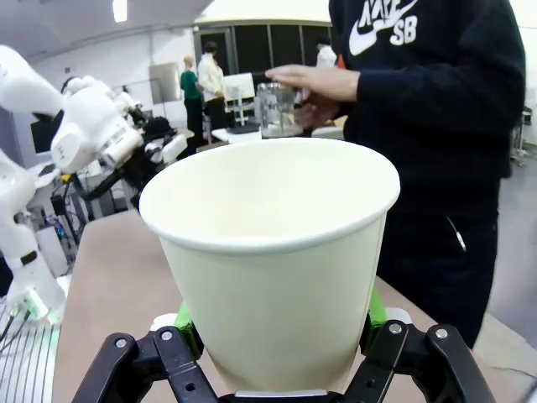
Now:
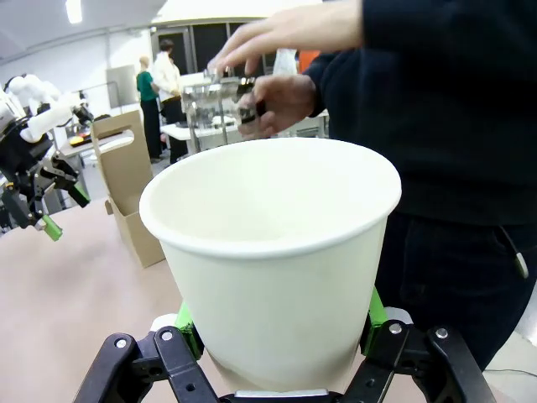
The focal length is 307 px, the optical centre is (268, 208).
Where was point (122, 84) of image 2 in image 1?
[164, 81]
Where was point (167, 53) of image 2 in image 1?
[211, 55]
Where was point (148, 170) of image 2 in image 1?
hidden
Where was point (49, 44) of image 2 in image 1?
[93, 39]
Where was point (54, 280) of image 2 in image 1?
[155, 259]
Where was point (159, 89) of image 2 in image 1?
[203, 89]
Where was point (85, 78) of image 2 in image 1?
[128, 74]
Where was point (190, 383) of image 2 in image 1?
on the gripper
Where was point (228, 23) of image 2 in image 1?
[269, 24]
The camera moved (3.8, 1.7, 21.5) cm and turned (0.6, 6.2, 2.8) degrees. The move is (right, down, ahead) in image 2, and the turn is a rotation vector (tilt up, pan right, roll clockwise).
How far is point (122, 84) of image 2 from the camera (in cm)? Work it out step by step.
Same point in image 1: (164, 81)
Lens distortion: too large to triangulate
Estimated depth: about 527.7 cm
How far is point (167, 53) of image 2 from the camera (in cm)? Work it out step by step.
Same point in image 1: (211, 55)
Lens distortion: too large to triangulate
Estimated depth: about 364.1 cm
